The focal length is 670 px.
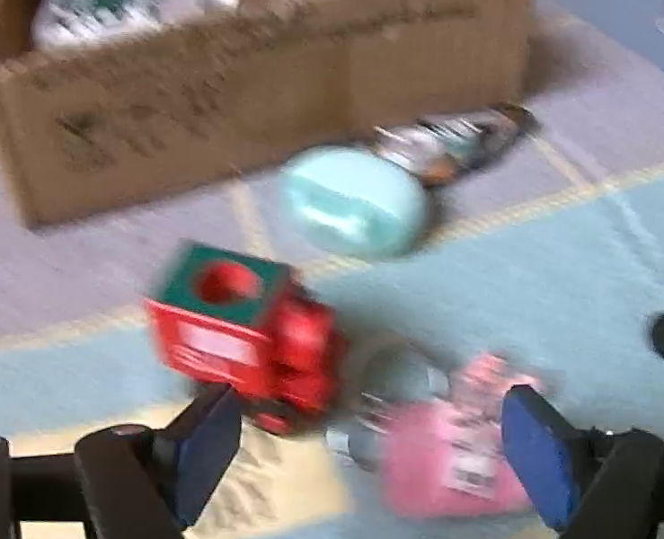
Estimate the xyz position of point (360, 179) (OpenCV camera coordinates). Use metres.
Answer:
(0.011, -0.035, 0.259)

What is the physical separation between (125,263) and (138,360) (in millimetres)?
50

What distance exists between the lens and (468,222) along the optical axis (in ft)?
0.900

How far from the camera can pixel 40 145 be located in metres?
0.242

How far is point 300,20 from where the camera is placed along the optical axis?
253mm

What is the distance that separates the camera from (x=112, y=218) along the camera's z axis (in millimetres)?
278

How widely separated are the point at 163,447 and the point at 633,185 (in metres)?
0.260

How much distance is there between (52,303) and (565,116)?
265 millimetres

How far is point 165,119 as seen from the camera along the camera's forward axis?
259mm

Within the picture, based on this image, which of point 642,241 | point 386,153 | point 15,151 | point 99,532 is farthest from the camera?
point 386,153

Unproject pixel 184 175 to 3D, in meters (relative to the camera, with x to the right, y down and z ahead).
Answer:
(-0.063, -0.040, 0.281)

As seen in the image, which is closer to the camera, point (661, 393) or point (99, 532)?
point (99, 532)

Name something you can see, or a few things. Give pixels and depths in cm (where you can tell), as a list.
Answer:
- red toy train [255, 336]: 17.2 cm
- pink keychain [450, 461]

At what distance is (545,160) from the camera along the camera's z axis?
306 mm

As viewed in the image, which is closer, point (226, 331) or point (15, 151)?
point (226, 331)

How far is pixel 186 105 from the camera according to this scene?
10.19 inches

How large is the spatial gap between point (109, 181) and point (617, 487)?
9.33 inches

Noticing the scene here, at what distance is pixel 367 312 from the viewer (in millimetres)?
242
